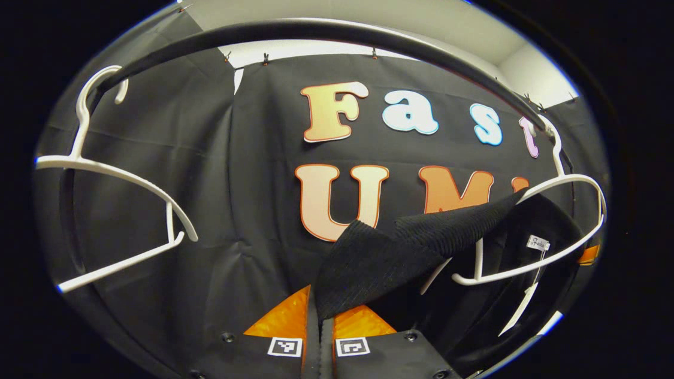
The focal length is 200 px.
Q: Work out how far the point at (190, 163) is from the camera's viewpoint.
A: Roughly 50.5 centimeters.
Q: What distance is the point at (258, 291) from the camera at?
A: Roughly 67.0 centimeters.
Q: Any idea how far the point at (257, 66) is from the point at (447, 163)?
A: Roughly 111.2 centimeters.
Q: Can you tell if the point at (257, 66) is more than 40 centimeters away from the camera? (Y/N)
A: Y.
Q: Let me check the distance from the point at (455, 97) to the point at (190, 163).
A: Roughly 118.0 centimeters.
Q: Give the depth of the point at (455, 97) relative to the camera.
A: Roughly 70.6 centimeters.
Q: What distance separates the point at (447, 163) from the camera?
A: Roughly 65.2 centimeters.
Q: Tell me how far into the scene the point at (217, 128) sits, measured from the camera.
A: Roughly 65.1 centimeters.
